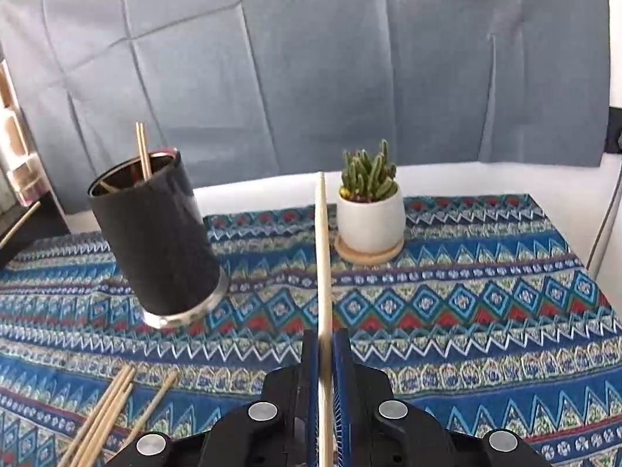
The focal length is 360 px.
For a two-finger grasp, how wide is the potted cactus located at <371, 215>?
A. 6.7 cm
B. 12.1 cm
A. 6.7 cm

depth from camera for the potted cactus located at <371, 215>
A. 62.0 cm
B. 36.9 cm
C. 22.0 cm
B. 36.9 cm

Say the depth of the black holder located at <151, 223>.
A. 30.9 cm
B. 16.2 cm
A. 30.9 cm

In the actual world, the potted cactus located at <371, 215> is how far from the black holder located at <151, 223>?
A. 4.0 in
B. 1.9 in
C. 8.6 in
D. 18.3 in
C. 8.6 in

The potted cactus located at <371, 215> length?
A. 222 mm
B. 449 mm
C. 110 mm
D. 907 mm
C. 110 mm

